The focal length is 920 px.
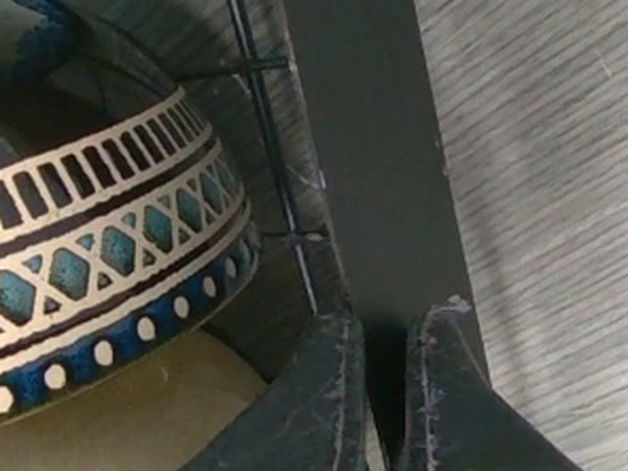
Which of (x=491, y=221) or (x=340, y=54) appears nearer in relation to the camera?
(x=340, y=54)

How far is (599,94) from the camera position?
176 mm

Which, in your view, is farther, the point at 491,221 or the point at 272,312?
the point at 272,312

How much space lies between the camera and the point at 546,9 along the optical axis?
17.5cm

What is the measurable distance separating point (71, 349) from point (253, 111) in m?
0.094

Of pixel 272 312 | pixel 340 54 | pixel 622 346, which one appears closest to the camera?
pixel 340 54

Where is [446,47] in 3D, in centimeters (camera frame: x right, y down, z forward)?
(2.8, -3.9, 18.6)

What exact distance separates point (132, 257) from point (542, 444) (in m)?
0.073

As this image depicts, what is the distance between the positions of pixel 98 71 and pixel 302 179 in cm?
6.7

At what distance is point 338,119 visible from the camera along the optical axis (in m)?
0.134

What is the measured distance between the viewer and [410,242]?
14.4cm

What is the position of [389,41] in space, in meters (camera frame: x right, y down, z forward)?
(0.012, -0.031, 0.146)

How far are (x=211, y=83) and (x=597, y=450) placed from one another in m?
0.122

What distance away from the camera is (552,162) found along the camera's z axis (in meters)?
0.185

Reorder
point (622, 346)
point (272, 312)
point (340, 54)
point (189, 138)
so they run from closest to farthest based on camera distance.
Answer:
1. point (340, 54)
2. point (189, 138)
3. point (622, 346)
4. point (272, 312)

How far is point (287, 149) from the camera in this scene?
0.212m

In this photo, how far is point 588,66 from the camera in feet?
0.575

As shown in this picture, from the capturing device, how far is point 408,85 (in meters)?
0.149

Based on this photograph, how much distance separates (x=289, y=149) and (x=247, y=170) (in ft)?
0.041

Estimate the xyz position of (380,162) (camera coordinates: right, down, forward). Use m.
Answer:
(0.011, -0.011, 0.141)

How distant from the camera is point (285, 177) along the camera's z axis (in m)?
0.214

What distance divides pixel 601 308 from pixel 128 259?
0.104m

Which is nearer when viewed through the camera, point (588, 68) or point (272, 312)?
point (588, 68)
